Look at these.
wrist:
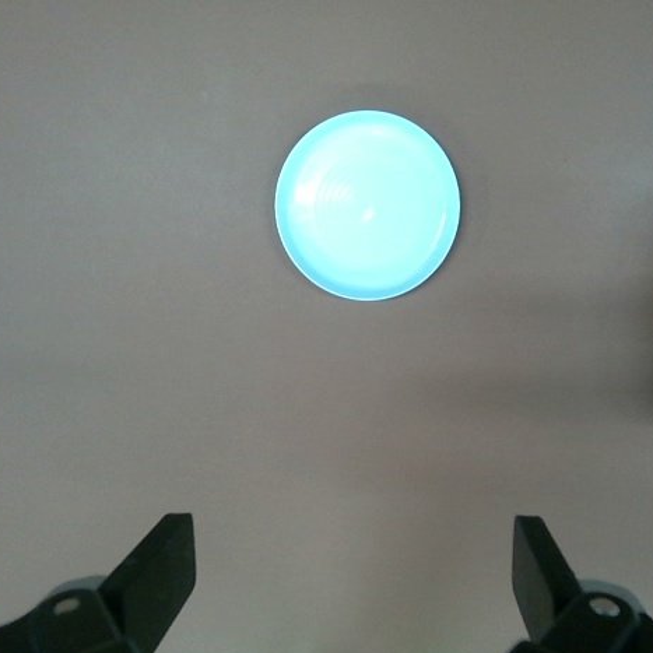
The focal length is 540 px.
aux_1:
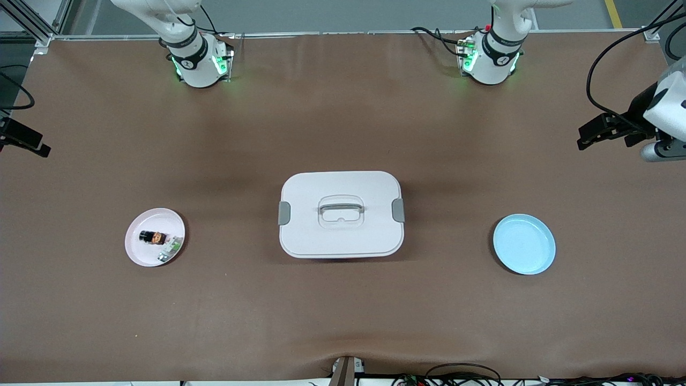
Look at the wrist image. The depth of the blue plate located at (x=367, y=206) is 55.6 centimeters.
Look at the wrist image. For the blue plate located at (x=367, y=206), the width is 18.9 centimeters.
